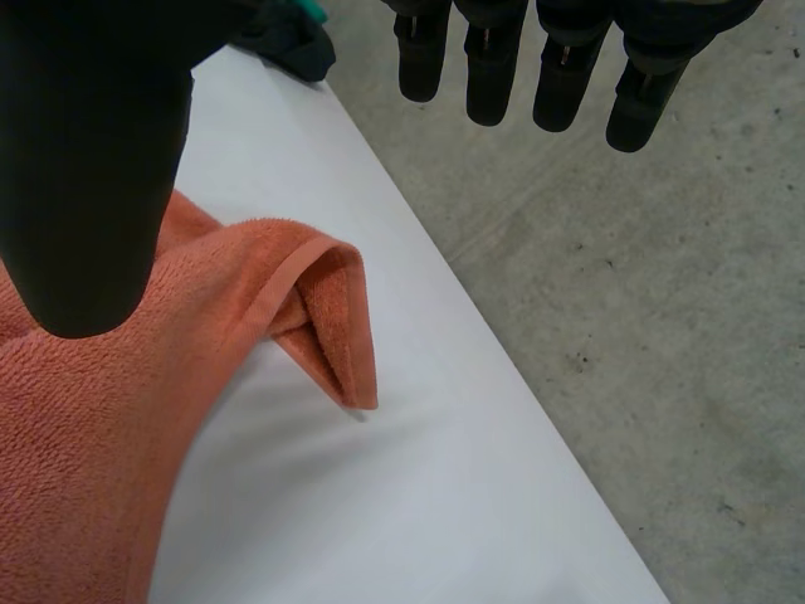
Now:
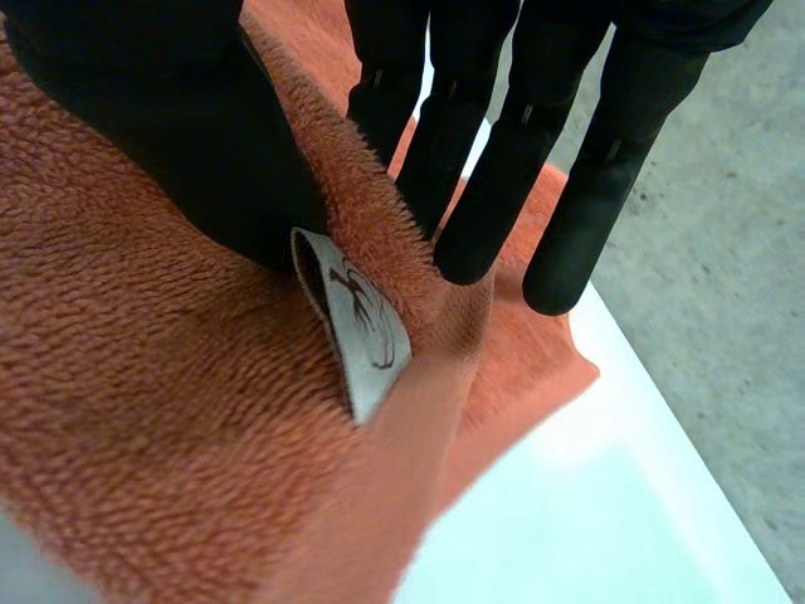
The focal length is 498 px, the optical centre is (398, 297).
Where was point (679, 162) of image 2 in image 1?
[607, 335]
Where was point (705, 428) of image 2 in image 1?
[643, 538]
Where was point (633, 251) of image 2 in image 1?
[580, 399]
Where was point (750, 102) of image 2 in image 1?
[650, 296]
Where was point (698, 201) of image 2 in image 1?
[623, 365]
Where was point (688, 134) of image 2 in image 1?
[611, 314]
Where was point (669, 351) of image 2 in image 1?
[613, 477]
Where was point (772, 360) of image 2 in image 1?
[685, 486]
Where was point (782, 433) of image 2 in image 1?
[698, 542]
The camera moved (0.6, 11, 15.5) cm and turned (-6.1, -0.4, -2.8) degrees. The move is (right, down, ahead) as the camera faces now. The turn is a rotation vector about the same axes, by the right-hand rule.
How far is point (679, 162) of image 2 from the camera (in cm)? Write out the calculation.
Match in image 1: (607, 335)
Lens distortion: small
Without the rotation = (607, 335) rotated by (6.1, 0.4, 2.8) degrees = (610, 292)
Shift in y = 292 − 162 = 130 px
Pixels from centre = 292 − 297 = -5 px
Depth = (focal length × move down − pixels from centre × move ahead) ÷ shift = (498 × 11 − (-5) × 15.5) ÷ 130 = (5478 − (-77.5)) ÷ 130 = 5555.5 ÷ 130 = 42.7 cm
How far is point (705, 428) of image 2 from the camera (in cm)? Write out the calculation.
Match in image 1: (643, 538)
Lens distortion: small
Without the rotation = (643, 538) rotated by (6.1, 0.4, 2.8) degrees = (626, 487)
Shift in x = 626 − 705 = -79 px
Pixels from centre = 626 − 398 = 228 px
Depth = (focal length × move right − pixels from centre × move ahead) ÷ shift = (498 × 0.6 − 228 × 15.5) ÷ (-79) = (298.8 − 3534) ÷ (-79) = -3235.2 ÷ (-79) = 41.0 cm
